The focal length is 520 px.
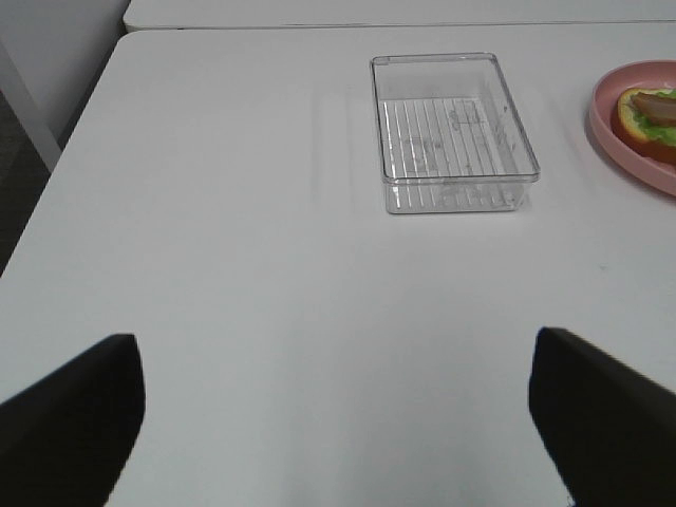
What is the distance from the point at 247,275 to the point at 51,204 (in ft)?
0.68

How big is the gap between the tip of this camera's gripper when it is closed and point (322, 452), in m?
0.25

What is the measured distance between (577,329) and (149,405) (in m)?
0.32

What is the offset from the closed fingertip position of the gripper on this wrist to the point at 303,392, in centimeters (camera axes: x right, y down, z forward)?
(-2.3, 8.2, 24.6)

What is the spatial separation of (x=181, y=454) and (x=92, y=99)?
0.42 m

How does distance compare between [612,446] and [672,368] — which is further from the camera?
[672,368]

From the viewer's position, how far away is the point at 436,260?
44.2cm

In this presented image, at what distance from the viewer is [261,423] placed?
35.3 cm

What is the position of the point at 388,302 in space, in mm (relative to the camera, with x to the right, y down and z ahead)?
(41, 58, 414)

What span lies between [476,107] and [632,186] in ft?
0.58

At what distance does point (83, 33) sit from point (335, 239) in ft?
1.42

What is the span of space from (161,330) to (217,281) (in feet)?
0.19

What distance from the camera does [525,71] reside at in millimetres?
622

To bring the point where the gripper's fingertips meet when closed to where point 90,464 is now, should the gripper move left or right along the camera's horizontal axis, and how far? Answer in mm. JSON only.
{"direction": "left", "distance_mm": 45}

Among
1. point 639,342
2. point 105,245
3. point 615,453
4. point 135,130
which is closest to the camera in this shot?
point 615,453

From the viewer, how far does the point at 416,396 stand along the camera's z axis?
36.3 centimetres

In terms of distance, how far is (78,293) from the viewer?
424 mm

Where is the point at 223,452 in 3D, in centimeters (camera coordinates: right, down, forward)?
(-7.3, 14.4, 34.1)

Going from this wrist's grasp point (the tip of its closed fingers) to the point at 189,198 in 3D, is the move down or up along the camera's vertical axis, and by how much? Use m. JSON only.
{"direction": "up", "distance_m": 0.062}

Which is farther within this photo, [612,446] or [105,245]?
[105,245]

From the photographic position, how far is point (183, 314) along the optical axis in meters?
0.41

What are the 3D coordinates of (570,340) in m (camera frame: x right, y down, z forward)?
(0.049, 0.023, 0.109)

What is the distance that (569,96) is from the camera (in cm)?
58.9

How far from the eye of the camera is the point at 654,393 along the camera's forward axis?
0.09 meters

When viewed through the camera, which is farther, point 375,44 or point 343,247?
point 375,44

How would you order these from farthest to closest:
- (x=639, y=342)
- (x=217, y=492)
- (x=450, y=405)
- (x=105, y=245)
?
(x=105, y=245) → (x=639, y=342) → (x=450, y=405) → (x=217, y=492)

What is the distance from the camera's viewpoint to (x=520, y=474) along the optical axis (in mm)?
330
